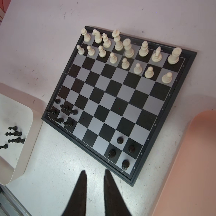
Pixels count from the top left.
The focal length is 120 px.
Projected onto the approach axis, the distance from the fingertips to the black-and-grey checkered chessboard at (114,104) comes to 16 cm.
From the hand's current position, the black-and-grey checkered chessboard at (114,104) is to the right.
